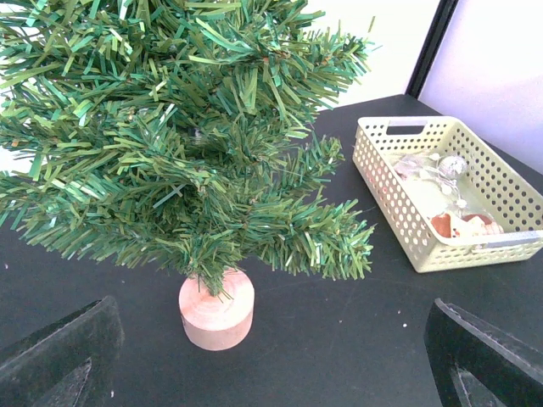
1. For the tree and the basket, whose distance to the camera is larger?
the basket
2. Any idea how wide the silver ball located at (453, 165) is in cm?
around 4.8 cm
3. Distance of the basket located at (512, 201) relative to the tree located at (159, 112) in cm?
around 59.5 cm
